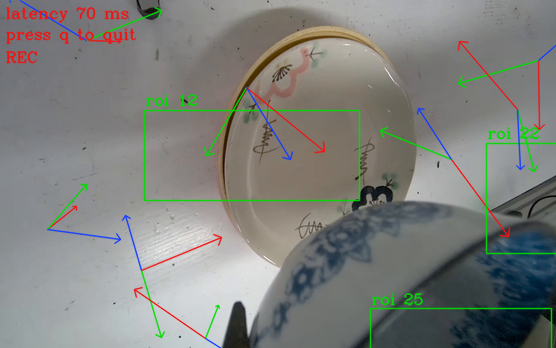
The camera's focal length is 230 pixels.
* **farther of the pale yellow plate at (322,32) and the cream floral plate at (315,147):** the cream floral plate
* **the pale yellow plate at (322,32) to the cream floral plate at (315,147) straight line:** 8.9 cm
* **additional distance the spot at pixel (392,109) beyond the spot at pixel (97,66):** 7.7 cm
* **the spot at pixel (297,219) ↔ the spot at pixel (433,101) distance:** 24.0 cm
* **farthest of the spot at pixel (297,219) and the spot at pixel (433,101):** the spot at pixel (433,101)
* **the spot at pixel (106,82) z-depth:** 16.8 cm
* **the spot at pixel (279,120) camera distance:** 20.6 cm
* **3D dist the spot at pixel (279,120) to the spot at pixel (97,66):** 14.4 cm
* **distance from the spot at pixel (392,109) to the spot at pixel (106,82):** 25.1 cm
